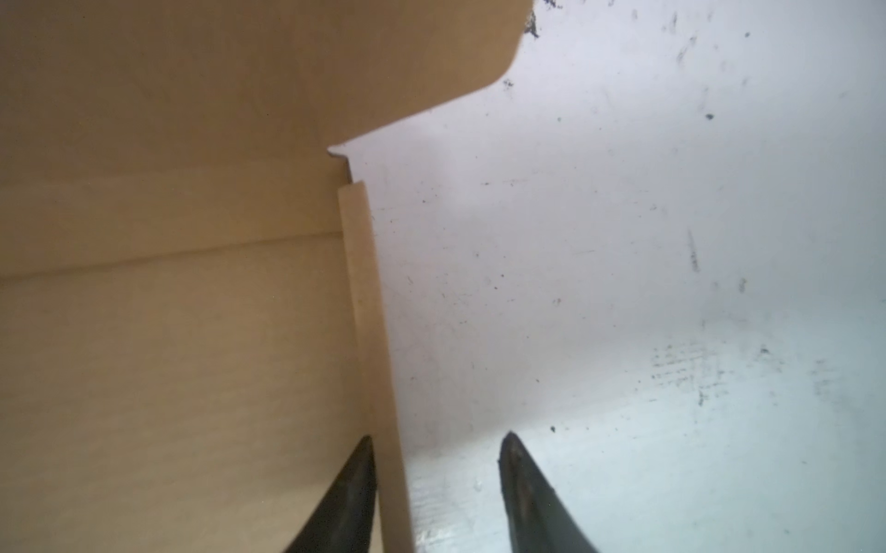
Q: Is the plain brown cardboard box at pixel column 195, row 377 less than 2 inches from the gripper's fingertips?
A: no
